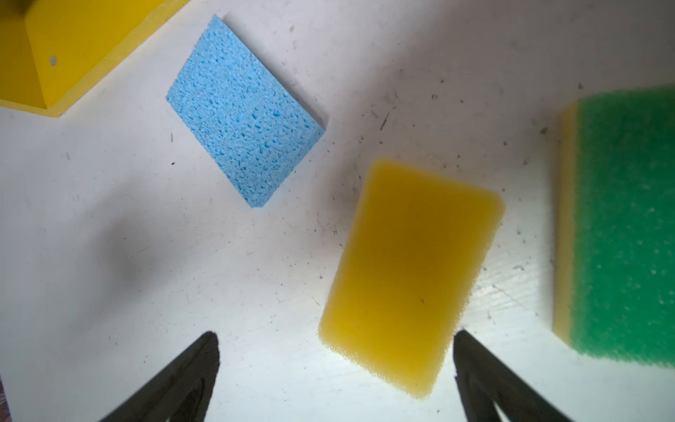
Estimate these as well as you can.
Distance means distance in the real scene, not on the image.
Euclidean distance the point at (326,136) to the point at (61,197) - 32.7 centimetres
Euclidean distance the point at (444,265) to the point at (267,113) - 14.5 centimetres
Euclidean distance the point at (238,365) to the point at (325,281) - 11.0 centimetres
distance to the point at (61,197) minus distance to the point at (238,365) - 6.9 centimetres
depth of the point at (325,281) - 17.3 centimetres
